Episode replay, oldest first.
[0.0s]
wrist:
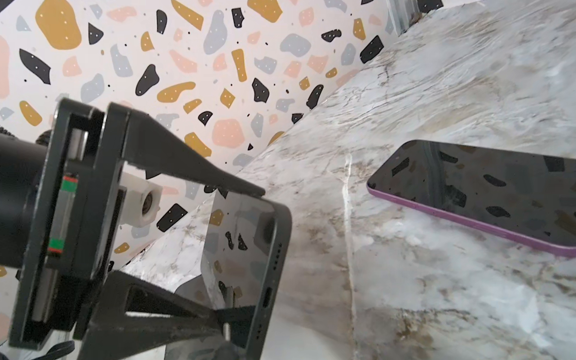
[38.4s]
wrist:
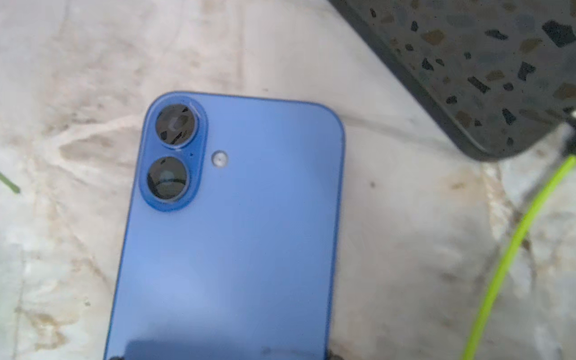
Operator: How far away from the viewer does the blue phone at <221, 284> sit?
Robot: ~3.7 inches
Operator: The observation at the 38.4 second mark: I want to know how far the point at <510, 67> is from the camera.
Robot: ~4.6 inches
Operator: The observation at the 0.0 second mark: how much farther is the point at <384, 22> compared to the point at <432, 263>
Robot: ~17.0 inches
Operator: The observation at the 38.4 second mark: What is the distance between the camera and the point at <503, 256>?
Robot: ~4.4 inches
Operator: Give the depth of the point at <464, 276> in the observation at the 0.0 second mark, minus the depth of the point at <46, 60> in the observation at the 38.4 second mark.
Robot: 4.2 inches
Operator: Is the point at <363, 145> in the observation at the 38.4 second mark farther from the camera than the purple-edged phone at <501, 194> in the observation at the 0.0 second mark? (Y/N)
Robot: N
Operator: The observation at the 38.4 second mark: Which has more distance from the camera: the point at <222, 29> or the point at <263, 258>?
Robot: the point at <222, 29>
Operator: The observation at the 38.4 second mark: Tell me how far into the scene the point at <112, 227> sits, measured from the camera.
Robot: ~3.9 inches
